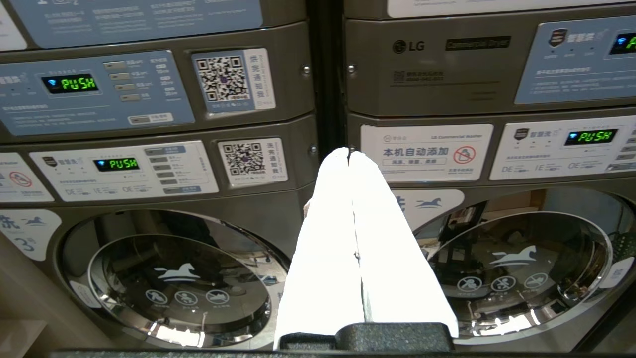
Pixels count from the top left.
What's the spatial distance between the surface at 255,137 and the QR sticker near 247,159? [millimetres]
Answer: 46 mm
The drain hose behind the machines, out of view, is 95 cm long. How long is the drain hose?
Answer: The drain hose is 95 cm long.
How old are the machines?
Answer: Can't tell from the photo.
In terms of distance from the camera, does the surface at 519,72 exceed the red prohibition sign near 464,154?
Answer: No
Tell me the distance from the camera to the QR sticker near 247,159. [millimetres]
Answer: 545 mm
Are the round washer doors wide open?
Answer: No, the round doors are closed.
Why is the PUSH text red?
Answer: The PUSH text is actually green, not red.
